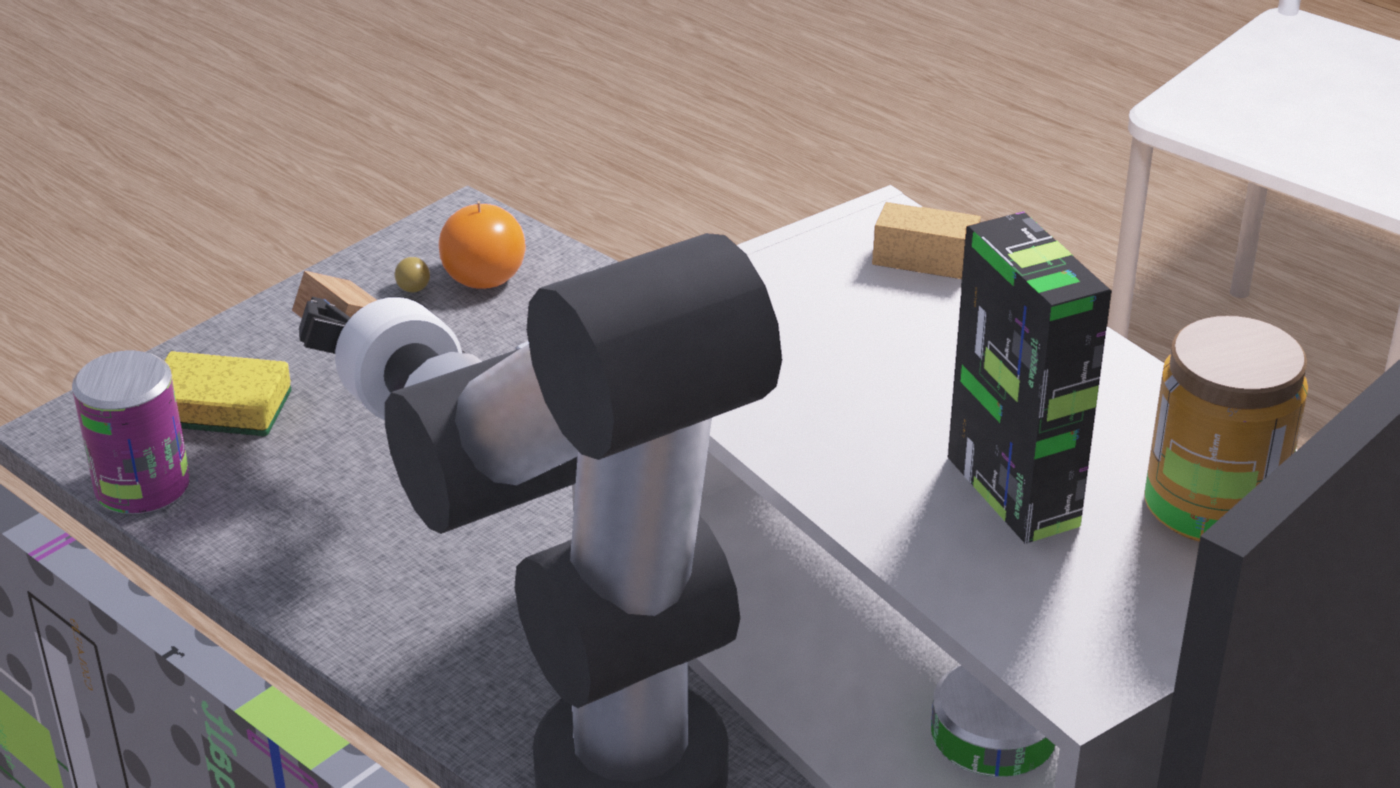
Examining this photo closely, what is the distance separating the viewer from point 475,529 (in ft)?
5.495

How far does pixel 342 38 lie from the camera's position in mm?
3911

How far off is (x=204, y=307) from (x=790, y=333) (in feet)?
6.207

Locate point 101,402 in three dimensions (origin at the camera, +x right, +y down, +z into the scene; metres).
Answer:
(-0.448, 0.006, 1.626)

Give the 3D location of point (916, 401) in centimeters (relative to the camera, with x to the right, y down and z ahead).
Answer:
(14.3, 0.5, 143.2)

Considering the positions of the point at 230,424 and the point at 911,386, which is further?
the point at 230,424

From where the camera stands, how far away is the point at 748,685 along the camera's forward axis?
151.4cm

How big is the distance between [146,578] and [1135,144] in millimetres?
1357

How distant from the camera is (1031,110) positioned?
12.100 ft

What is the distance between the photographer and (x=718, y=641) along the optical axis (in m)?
1.366

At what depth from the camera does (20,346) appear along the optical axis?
313.1cm

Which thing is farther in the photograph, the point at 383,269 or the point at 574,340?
the point at 383,269

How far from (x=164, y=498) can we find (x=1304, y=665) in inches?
38.49

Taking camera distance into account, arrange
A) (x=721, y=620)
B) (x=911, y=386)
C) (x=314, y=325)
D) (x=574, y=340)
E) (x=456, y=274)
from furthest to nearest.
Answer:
(x=456, y=274)
(x=314, y=325)
(x=911, y=386)
(x=721, y=620)
(x=574, y=340)

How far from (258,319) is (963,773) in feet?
2.608

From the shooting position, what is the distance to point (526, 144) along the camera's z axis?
3.599m

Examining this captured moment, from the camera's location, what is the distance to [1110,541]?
1.316 m

